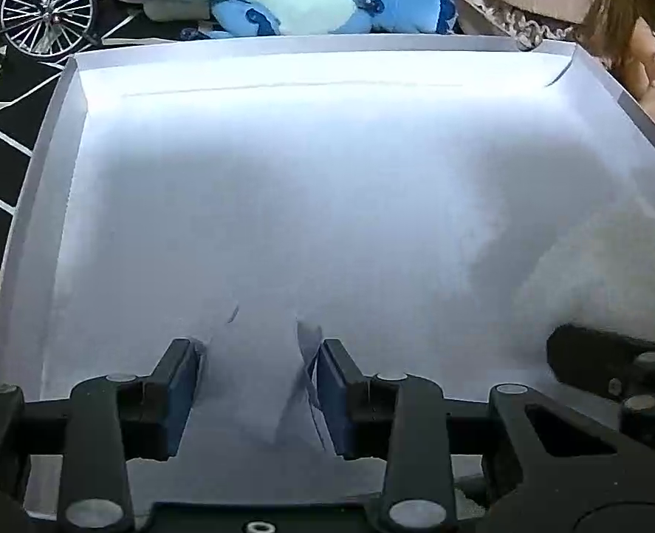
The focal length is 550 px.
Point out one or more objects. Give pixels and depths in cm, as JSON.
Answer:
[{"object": "pale folded cloth", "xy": [263, 384], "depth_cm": 17.5}, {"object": "white box", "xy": [42, 199], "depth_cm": 18.3}]

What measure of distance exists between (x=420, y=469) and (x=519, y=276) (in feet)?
0.513

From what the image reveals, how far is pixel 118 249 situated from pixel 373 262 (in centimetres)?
9.8

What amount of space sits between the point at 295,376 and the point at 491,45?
0.721 feet

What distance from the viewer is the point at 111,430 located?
3.07 inches

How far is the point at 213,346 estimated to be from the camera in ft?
0.594

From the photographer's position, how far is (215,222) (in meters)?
0.216

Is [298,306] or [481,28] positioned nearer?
[298,306]

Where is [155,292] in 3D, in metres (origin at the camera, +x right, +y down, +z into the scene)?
(-0.062, 0.010, 0.193)

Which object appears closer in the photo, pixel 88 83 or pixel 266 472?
pixel 266 472

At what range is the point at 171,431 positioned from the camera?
0.099 m

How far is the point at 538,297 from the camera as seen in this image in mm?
207

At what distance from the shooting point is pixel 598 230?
234 millimetres

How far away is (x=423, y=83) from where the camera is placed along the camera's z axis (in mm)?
285

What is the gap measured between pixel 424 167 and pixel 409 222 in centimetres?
3.6

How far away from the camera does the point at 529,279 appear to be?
213 millimetres

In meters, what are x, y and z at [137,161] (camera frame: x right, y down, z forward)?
(-0.084, -0.047, 0.233)

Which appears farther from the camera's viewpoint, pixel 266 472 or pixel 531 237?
pixel 531 237
